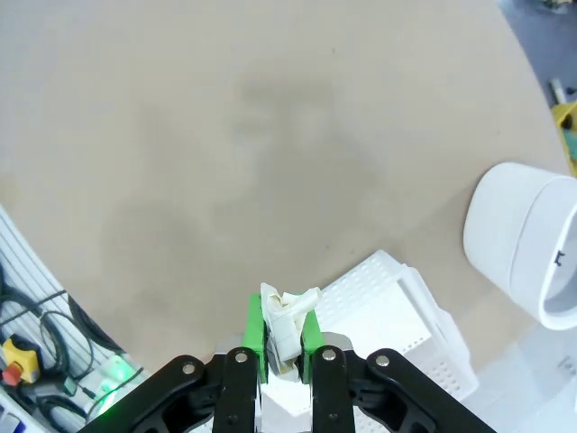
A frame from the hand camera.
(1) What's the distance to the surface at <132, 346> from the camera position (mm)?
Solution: 350
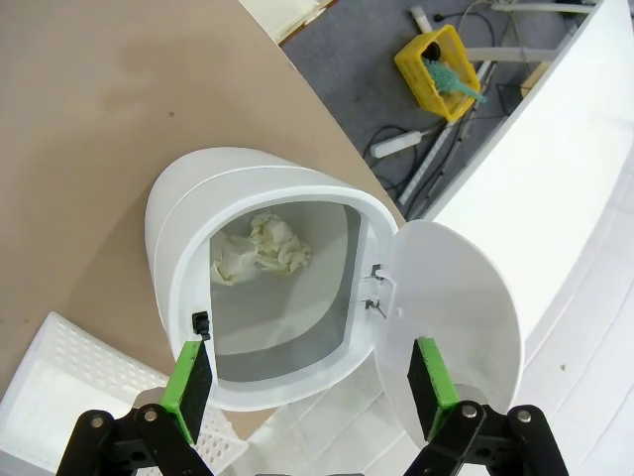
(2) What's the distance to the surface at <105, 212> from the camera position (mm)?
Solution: 236
